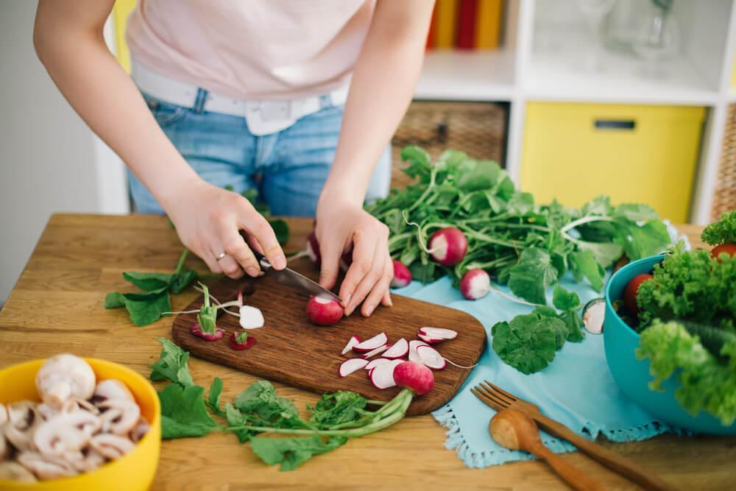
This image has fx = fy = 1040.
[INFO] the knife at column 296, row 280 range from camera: 107cm
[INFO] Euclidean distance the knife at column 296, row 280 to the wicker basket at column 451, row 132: 101cm
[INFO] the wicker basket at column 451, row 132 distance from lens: 201cm
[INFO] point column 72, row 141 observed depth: 198cm
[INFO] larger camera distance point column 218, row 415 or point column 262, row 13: point column 262, row 13
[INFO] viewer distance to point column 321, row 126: 131cm
